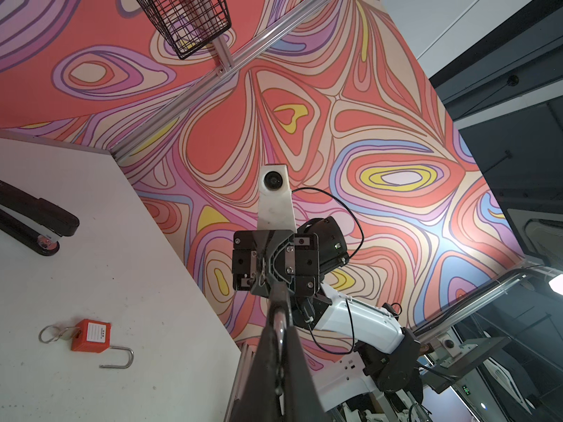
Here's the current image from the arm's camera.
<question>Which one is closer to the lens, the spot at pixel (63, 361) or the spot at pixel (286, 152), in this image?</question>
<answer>Closer: the spot at pixel (63, 361)</answer>
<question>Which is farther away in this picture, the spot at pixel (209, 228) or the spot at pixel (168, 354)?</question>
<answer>The farther one is the spot at pixel (209, 228).</answer>
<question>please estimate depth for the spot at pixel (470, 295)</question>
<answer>The depth is 80.1 centimetres.</answer>
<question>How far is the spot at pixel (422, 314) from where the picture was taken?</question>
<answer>I'd say 81.6 centimetres.</answer>
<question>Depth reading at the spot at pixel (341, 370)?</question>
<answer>The camera is 48.8 centimetres from the spot at pixel (341, 370).</answer>
